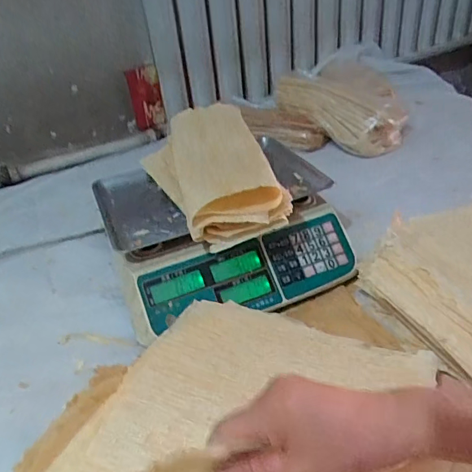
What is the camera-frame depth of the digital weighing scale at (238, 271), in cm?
70.7
